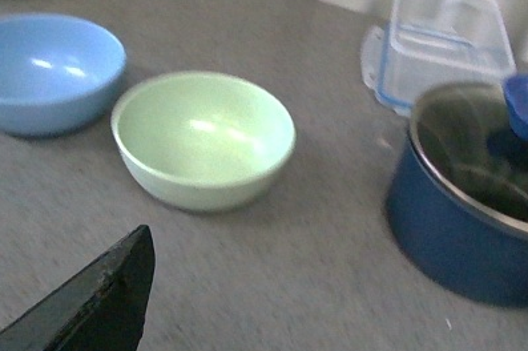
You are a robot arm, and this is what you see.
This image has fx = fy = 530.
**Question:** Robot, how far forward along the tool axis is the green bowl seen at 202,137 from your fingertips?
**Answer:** 312 millimetres

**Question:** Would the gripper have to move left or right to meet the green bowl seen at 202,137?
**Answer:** left

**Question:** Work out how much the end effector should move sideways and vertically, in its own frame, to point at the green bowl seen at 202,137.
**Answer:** left 108 millimetres; down 170 millimetres

